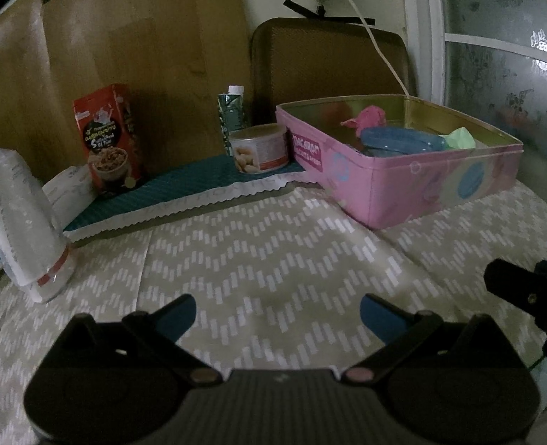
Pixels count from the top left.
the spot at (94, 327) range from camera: 73mm
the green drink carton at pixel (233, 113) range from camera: 425mm
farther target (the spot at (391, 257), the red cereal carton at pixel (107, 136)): The red cereal carton at pixel (107, 136)
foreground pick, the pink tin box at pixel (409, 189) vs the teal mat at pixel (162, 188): The pink tin box
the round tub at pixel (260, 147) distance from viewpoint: 336mm
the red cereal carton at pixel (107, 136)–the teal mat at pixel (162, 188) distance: 133mm
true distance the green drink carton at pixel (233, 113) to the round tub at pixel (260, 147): 136mm
